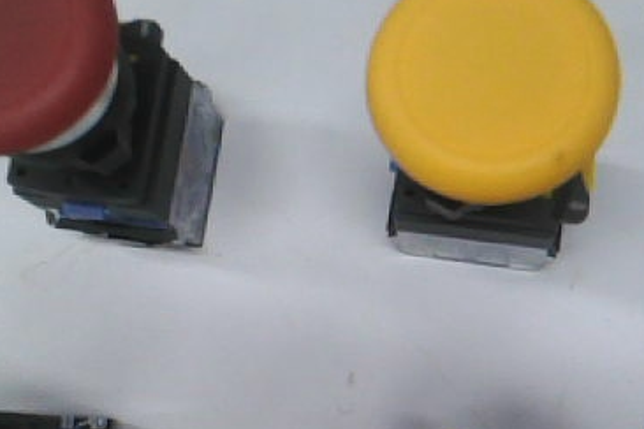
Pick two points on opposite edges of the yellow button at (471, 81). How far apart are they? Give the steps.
Physical size ≈ 3.8 cm
Endpoints: (368, 81), (618, 81)
Apparent size = 618 − 368 = 250 px
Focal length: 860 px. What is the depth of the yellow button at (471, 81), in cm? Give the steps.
Distance = focal length × physical size / apparent size = 860 × 3.8 / 250 = 13.1 cm
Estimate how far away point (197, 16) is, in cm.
21.4
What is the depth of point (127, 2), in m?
0.216
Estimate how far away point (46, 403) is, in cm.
20.0
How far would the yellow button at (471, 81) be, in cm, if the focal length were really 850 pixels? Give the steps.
Distance = focal length × physical size / apparent size = 850 × 3.8 / 250 = 12.9 cm
